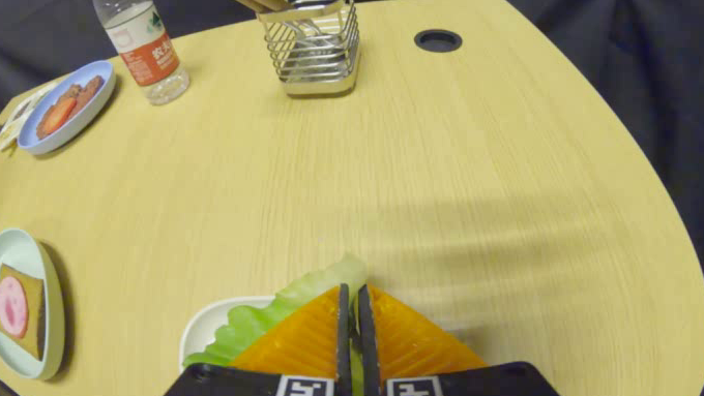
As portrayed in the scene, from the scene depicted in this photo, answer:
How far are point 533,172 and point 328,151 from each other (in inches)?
6.34

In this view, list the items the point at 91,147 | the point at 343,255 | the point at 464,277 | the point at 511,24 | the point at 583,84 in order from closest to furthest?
the point at 464,277, the point at 343,255, the point at 583,84, the point at 91,147, the point at 511,24

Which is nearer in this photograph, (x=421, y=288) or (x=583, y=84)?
(x=421, y=288)

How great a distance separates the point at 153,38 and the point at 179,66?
62mm

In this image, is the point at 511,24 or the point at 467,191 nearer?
the point at 467,191

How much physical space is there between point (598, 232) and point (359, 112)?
227 mm

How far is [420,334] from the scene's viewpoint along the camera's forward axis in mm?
107

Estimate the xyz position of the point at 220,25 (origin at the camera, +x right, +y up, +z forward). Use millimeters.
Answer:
(-274, 387, 547)

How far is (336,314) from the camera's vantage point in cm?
12.5

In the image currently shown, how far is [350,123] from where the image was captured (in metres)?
0.279

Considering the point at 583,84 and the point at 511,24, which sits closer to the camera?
the point at 583,84

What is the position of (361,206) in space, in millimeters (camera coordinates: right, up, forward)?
(7, -7, 227)

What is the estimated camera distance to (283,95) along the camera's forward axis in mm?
317

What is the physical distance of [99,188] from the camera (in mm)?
269

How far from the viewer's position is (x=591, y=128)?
23.9 centimetres

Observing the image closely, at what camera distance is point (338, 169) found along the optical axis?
9.82 inches

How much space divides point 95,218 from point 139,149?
10.0 centimetres

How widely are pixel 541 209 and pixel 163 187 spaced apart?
30.0 cm

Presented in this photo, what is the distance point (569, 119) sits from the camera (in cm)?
24.9

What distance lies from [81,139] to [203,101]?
0.669ft

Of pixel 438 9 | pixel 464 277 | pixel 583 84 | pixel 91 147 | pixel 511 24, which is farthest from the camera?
pixel 438 9

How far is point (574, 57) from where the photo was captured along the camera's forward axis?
1.903 feet

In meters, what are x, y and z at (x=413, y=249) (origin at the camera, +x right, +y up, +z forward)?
(0.037, -0.037, 0.201)
